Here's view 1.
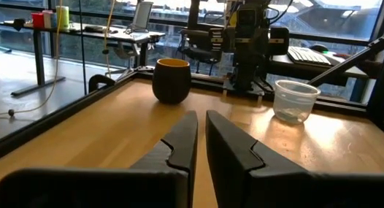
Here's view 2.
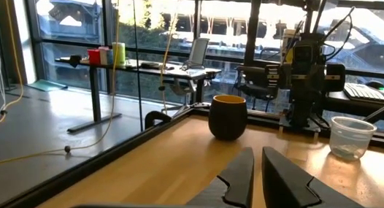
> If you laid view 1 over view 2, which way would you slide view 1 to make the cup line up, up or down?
down
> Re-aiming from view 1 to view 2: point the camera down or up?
up
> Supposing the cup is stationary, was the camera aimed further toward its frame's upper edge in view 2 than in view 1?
yes
